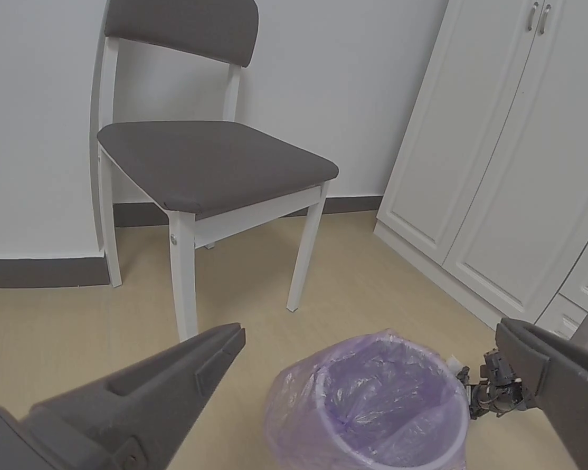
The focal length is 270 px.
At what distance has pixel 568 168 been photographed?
1.641ft

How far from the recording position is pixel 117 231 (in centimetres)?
91.0

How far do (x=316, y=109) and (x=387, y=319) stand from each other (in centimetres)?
81.4

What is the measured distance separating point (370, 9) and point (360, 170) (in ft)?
2.429

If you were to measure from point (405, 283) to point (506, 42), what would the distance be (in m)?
0.948

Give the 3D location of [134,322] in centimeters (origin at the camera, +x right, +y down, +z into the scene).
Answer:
(-39.3, 21.8, 64.4)

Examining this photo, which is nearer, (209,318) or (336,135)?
(209,318)

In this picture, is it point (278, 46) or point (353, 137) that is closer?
point (278, 46)

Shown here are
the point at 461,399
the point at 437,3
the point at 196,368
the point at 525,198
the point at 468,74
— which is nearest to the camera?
the point at 196,368

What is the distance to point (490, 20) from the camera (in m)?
0.591

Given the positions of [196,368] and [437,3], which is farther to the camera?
[437,3]

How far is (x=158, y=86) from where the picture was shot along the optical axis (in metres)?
0.743

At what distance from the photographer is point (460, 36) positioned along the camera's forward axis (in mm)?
708

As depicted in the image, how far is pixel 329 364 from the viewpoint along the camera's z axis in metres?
0.381

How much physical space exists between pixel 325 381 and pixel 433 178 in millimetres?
856

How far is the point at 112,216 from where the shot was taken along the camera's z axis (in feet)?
2.038

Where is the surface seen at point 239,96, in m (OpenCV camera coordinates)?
(-0.203, -0.459, 0.867)

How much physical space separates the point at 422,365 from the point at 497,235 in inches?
23.40

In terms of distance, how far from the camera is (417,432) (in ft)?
0.962

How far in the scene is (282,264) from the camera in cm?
96.3

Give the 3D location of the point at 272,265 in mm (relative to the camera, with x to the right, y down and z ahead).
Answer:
(-75, 102, 951)

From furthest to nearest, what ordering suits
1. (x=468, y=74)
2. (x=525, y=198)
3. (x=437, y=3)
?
(x=437, y=3), (x=468, y=74), (x=525, y=198)

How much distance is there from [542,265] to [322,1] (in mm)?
1165
